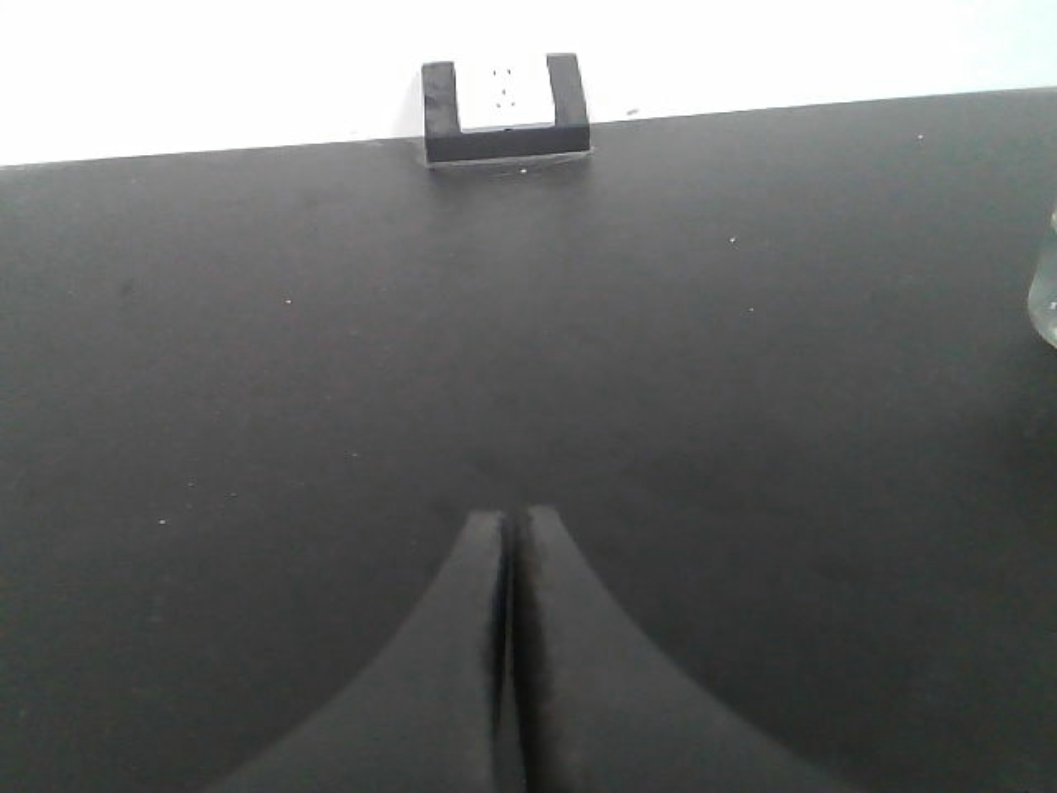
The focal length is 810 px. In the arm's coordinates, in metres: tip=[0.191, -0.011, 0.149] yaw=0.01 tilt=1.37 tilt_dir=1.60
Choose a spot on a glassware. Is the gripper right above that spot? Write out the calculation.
Glassware: at (1046, 296)
Spot straight below the gripper: below the picture
Gap right in the picture ~ 0.259 m
Gap up in the picture ~ 0.265 m
Picture right, in the arm's axes = (cos(yaw), sin(yaw)) = (cos(0.01), sin(0.01)) = (1.000, 0.010)
Picture up, in the arm's axes = (-sin(yaw), cos(yaw)) = (-0.010, 1.000)
Move = gap right * picture right + gap up * picture up = 0.259 * (1.000, 0.010) + 0.265 * (-0.010, 1.000) = (0.256, 0.268) m
Target = tip + move = (0.191, -0.011) + (0.256, 0.268) = (0.447, 0.257) m
Length of the move = sqrt(0.256**2 + 0.268**2) = 0.371 m
Lined up (within 0.02 m)? 0.371 >= 0.02, so no
